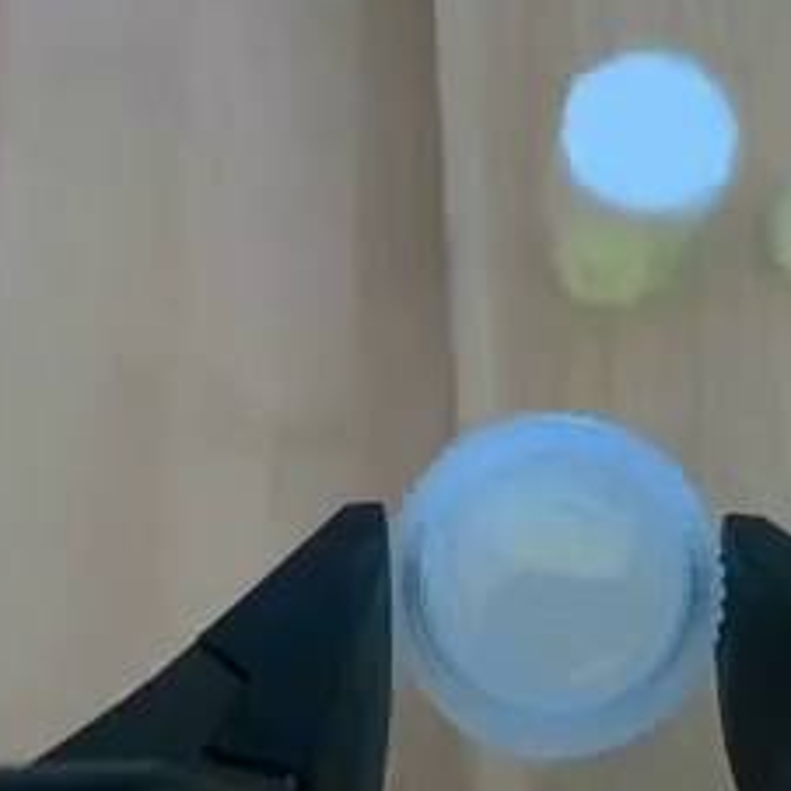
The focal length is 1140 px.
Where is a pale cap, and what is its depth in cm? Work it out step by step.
Position in the image: (544, 579)
Endpoints: (558, 414), (558, 757)
Span in pixels = 757 - 414 = 343 px
Physical span: about 3.1 cm
Depth = focal length * physical span / span in pixels = 1140 * 3.1 / 343 = 10.3 cm
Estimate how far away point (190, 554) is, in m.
0.266
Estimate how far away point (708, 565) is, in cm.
10.3
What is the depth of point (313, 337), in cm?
27.8
